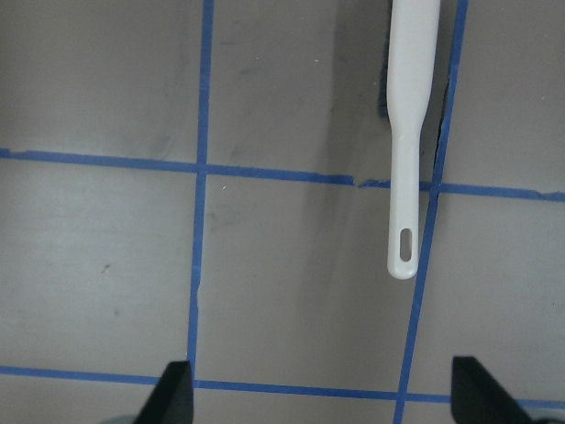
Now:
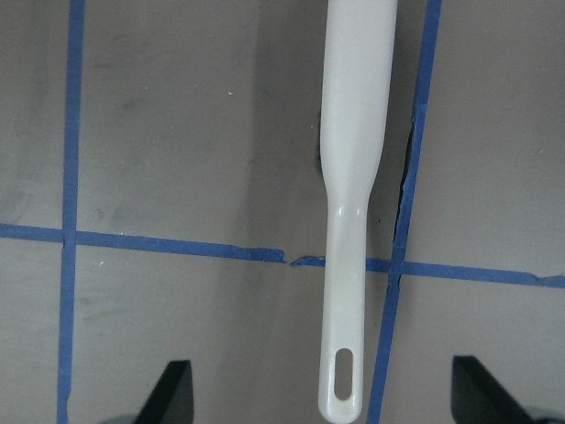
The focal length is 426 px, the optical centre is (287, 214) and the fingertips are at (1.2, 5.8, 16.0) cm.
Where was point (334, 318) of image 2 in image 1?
[399, 208]
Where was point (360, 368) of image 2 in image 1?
[416, 243]
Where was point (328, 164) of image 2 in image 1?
[393, 106]
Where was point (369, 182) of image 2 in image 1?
[421, 118]
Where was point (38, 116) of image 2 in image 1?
[180, 81]
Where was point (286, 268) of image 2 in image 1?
[355, 189]
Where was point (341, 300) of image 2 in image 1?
[404, 197]
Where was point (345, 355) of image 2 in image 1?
[407, 233]
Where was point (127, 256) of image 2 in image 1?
[242, 182]
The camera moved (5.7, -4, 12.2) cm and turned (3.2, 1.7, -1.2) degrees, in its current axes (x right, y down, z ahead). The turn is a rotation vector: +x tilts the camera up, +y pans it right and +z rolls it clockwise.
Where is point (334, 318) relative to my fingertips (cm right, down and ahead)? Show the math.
Match in image 1: (399, 208)
Lens distortion: small
With the camera's turn undone = (399, 208) rotated by (-3.2, -1.7, 1.2) degrees = (386, 234)
Shift in y = 234 − 318 = -84 px
Pixels from centre = 234 − 214 = 20 px
Depth = (focal length × move down − pixels from centre × move ahead) / shift = (426 × (-4) − 20 × 12.2) / (-84) = (-1704 − 244) / (-84) = -1948 / (-84) = 23.2 cm
Right of the camera = (x − centre x) × depth / focal length = (334 − 287) × 23.2 / 426 = 2.6 cm
Down from the camera = (y − centre y) × depth / focal length = (318 − 214) × 23.2 / 426 = 5.7 cm
From the fingertips = (right, down, depth) − fingertips = (2.6, 5.7, 23.2) − (1.2, 5.8, 16.0) = (1.4, -0.1, 7.2) cm
Between the fingers? no
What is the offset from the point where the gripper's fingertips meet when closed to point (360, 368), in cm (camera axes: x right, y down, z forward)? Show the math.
Match in image 1: (416, 243)
Lens distortion: small
With the camera's turn undone = (416, 243) rotated by (-3.2, -1.7, 1.2) degrees = (402, 269)
Shift in y = 269 − 368 = -99 px
Pixels from centre = 269 − 214 = 55 px
Depth = (focal length × move down − pixels from centre × move ahead) / shift = (426 × (-4) − 55 × 12.2) / (-99) = (-1704 − 671) / (-99) = -2375 / (-99) = 24.0 cm
Right of the camera = (x − centre x) × depth / focal length = (360 − 287) × 24.0 / 426 = 4.1 cm
Down from the camera = (y − centre y) × depth / focal length = (368 − 214) × 24.0 / 426 = 8.7 cm
From the fingertips = (right, down, depth) − fingertips = (4.1, 8.7, 24.0) − (1.2, 5.8, 16.0) = (2.9, 2.9, 8.0) cm
Between the fingers? no
